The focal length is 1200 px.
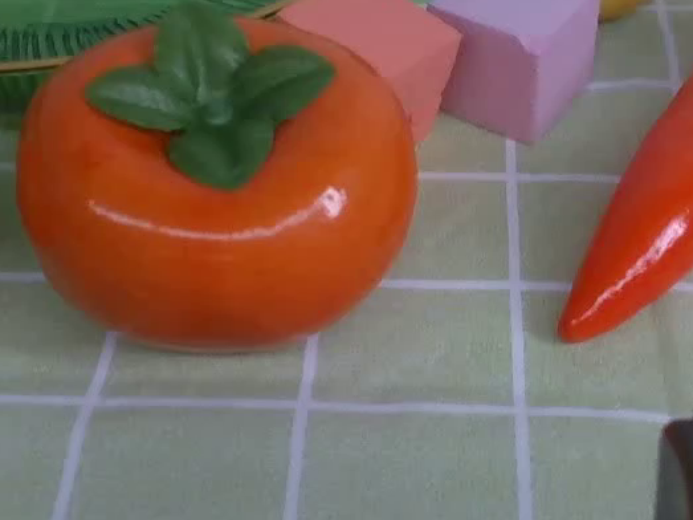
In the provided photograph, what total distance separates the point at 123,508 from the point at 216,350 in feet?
0.13

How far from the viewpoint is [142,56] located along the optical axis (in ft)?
0.87

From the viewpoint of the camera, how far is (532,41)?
1.007 feet

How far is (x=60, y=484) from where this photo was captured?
26.0cm

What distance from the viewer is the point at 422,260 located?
0.30 m

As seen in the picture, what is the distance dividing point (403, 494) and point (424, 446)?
0.042ft

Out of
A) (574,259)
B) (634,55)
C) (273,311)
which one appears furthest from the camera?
(634,55)

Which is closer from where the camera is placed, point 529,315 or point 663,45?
point 529,315

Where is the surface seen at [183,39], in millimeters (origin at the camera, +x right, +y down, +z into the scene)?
(-36, -49, 263)

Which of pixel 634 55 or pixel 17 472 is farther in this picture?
pixel 634 55

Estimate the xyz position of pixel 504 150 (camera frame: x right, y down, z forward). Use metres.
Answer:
(0.043, -0.030, 0.327)

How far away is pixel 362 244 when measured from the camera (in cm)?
25.4

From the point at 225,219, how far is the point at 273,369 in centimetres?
5.0

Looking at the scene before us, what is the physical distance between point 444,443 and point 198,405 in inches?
2.21

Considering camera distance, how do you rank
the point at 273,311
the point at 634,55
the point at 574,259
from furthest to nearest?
the point at 634,55, the point at 574,259, the point at 273,311

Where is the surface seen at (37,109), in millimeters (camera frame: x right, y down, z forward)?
(-67, -33, 262)

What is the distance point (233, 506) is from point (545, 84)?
139 mm

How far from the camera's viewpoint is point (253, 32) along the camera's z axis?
0.27 meters

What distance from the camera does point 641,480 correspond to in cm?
25.3

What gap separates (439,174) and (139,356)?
0.311 feet

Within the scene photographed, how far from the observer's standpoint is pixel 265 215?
243 mm

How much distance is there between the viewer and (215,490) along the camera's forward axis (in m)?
0.26
